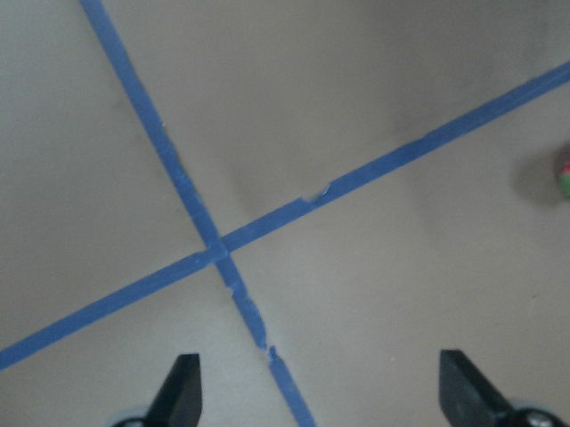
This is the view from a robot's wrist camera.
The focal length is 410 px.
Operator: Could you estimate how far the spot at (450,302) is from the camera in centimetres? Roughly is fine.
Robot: 24 cm
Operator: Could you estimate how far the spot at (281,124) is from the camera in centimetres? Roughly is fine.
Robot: 22 cm
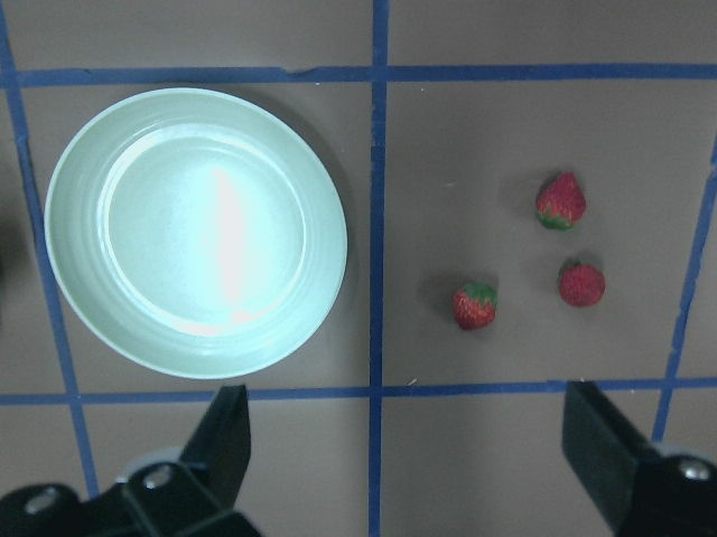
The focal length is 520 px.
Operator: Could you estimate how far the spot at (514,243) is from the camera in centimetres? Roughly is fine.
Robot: 38 cm
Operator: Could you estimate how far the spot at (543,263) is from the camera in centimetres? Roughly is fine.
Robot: 39 cm
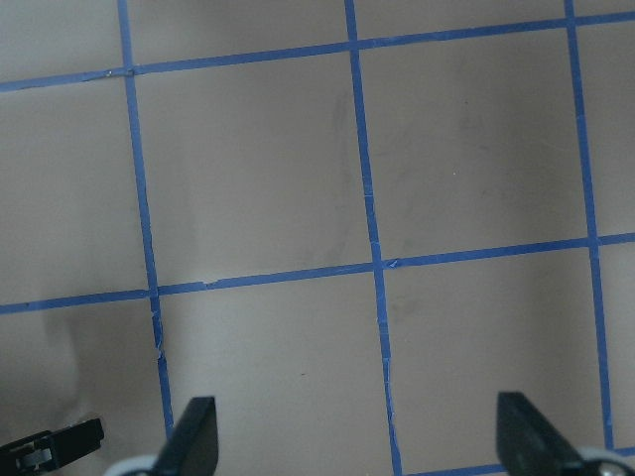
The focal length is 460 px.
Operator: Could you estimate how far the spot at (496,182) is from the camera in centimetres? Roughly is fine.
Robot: 50 cm
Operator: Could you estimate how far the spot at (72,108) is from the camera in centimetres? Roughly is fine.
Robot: 49 cm
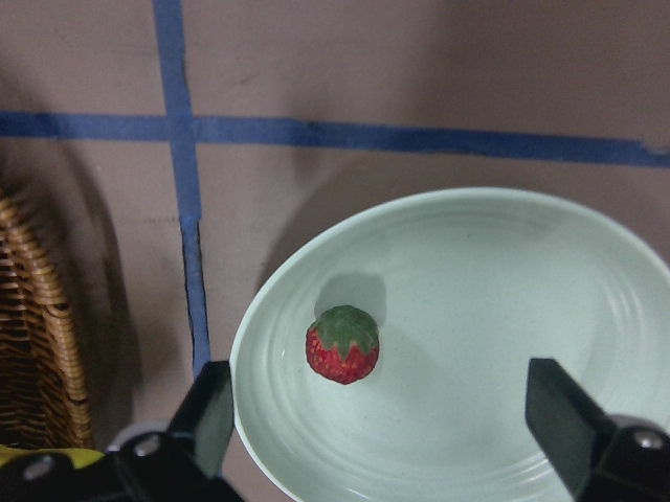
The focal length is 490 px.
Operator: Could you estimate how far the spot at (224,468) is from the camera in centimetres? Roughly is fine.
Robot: 28 cm
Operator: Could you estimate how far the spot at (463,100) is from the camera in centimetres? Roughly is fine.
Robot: 18 cm
